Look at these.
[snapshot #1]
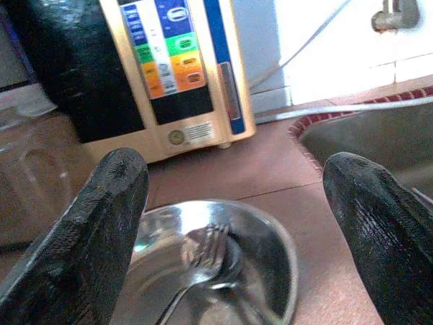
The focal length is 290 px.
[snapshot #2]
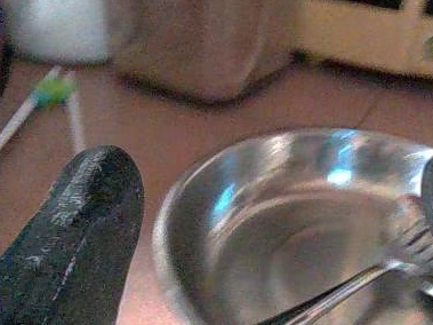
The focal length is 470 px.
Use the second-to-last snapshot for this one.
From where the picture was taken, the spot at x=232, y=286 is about 7.4 inches away.
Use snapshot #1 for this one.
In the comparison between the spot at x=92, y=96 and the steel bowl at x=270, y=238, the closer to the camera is the steel bowl at x=270, y=238.
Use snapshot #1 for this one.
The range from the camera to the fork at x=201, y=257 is 8.5 inches.
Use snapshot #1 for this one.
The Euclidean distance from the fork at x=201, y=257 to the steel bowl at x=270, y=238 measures 2.2 inches.
